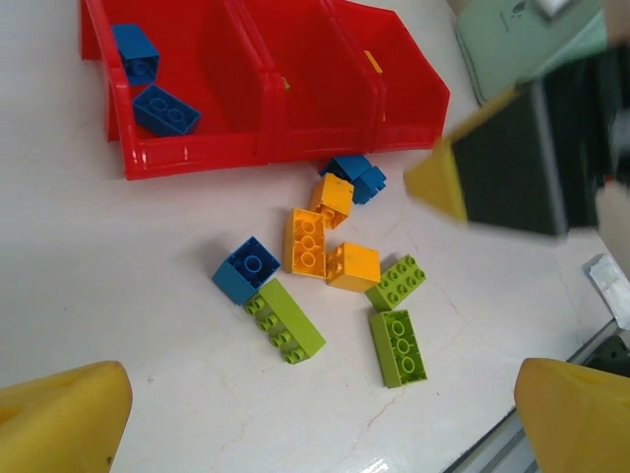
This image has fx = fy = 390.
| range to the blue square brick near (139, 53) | 32 cm |
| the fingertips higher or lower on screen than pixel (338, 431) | Higher |
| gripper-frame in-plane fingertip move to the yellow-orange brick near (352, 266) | Right 3 cm; down 10 cm |
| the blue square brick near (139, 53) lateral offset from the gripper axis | Left 15 cm |
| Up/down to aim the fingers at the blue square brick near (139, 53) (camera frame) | Up |
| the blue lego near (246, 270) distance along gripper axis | 17 cm |
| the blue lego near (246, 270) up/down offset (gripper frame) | Down 7 cm |
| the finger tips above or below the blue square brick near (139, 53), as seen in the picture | Below |
